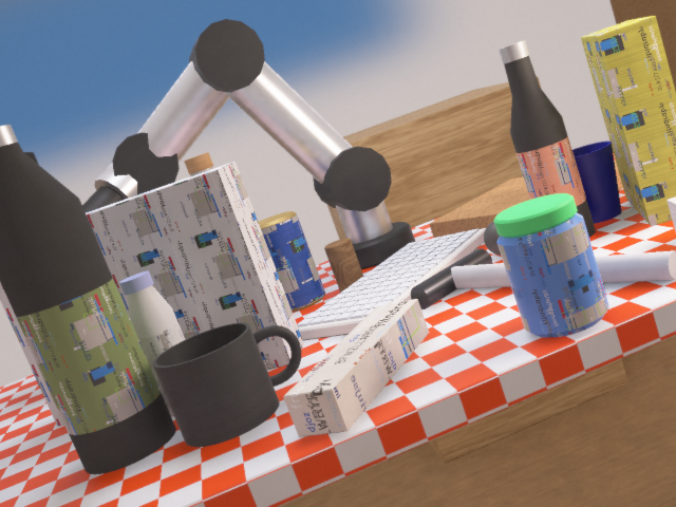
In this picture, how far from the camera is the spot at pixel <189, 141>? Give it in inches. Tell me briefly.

Estimated at 45.0 in.

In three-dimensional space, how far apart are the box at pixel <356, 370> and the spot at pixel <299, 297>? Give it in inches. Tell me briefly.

~15.8 in

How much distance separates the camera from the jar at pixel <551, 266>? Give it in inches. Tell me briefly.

24.6 in, roughly.

